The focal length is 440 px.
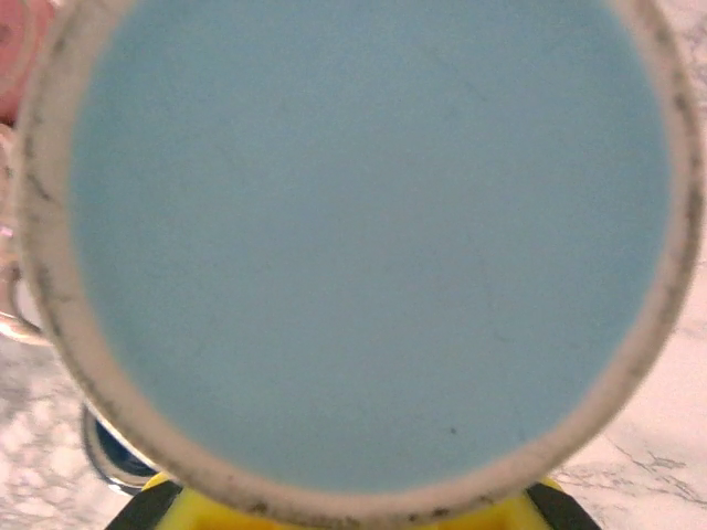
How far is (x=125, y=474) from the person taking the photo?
211mm

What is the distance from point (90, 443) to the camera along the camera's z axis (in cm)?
21.7

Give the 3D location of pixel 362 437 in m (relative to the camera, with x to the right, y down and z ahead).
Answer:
(0.001, 0.021, 0.053)

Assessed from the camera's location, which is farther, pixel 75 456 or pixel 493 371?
pixel 75 456

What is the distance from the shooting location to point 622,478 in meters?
0.241

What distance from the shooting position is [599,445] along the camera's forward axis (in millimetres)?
246

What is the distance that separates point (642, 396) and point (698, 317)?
0.054 metres

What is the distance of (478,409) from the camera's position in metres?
0.052

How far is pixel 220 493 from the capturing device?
5.3 centimetres

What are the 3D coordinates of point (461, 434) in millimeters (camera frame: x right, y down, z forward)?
(13, 20, 52)

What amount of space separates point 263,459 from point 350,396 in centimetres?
1.3

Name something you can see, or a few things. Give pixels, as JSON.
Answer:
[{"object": "mug", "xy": [365, 243]}]

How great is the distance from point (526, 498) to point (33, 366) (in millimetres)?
417

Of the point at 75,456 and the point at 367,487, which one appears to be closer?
the point at 367,487

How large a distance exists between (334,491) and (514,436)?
0.90 inches

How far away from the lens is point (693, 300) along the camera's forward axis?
0.799ft

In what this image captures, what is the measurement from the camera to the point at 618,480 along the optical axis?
0.792 ft
